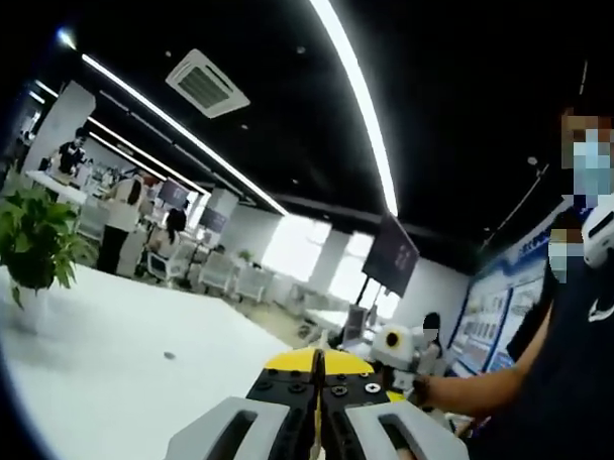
Seen from the camera, point (230,232) lies at a depth of 6.44 m.
Point (431,284) and point (459,282) sit about 0.67 m from each other.
Checking point (372,321) against point (290,254), the one with less depth is point (372,321).
